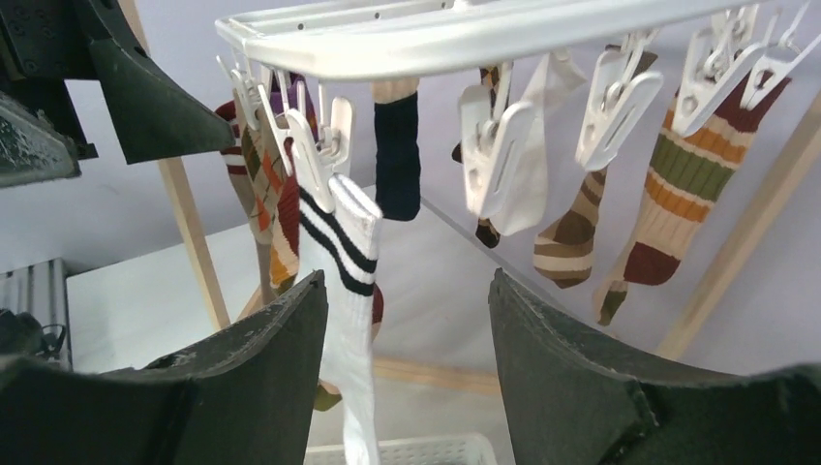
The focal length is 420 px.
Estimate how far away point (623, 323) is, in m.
0.66
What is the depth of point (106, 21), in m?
0.23
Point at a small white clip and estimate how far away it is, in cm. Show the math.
Position in the image: (714, 73)
Edges: (687, 54), (730, 92)
Span in pixels = sqrt((730 - 687)^2 + (92 - 54)^2) = 57 px
Actual span: about 3.4 cm
Depth = focal length * actual span / span in pixels = 420 * 3.4 / 57 = 25.1 cm
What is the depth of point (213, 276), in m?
0.55
